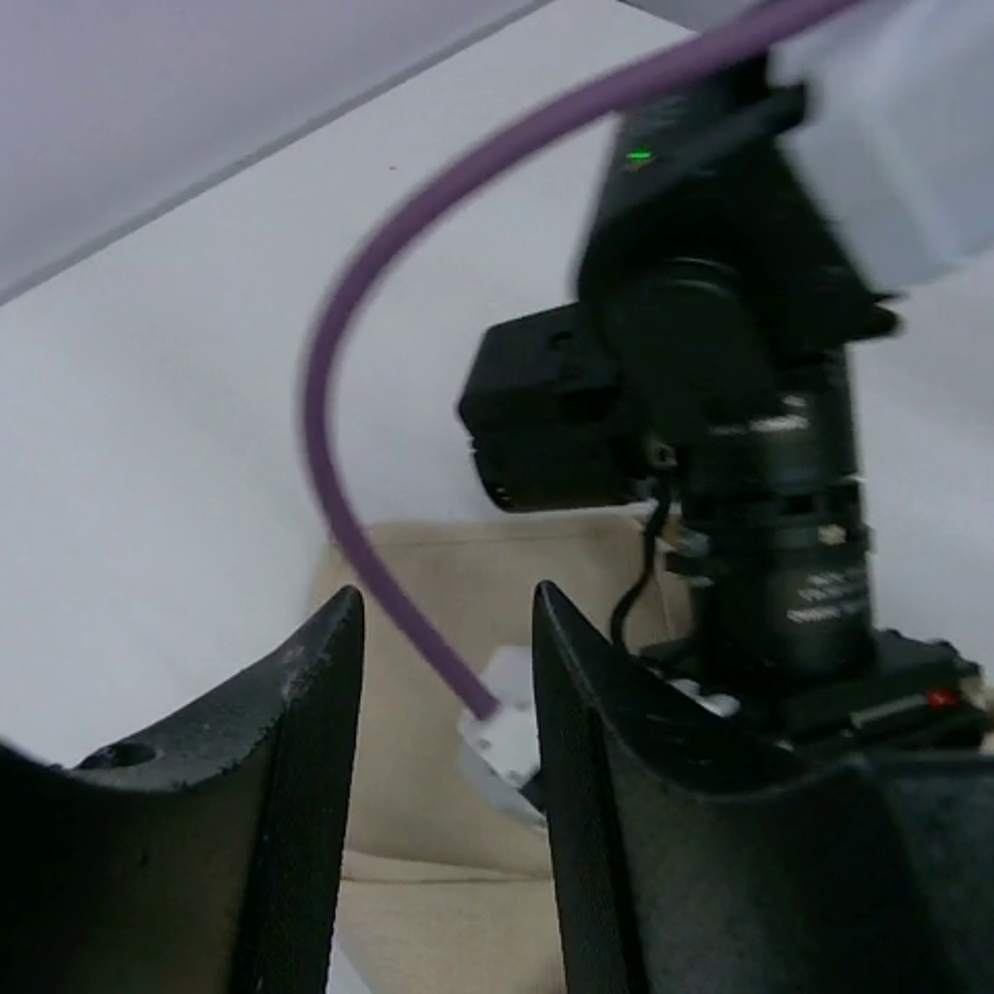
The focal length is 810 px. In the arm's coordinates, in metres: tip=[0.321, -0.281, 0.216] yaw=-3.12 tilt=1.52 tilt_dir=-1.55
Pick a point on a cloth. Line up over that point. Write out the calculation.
Cloth: at (446, 905)
Going straight down, the gripper lands at: (481, 862)
Error right in the image ≈ -0.014 m
Error up in the image ≈ -0.015 m
Image right, in the arm's axes = (cos(yaw), sin(yaw)) = (cos(-3.12), sin(-3.12)) = (-1.000, -0.022)
Image up, in the arm's axes = (-sin(yaw), cos(yaw)) = (0.022, -1.000)
Move = error right × image right + error up × image up = -0.014 × (-1.000, -0.022) + (-0.015) × (0.022, -1.000) = (0.014, 0.015) m
New position = tip + move = (0.321, -0.281) + (0.014, 0.015) = (0.335, -0.266) m
Length of the move = √(0.014² + 0.015²) = 0.021 m
Lined up before moving (within 0.02 m)? 0.021 ≥ 0.02, so no
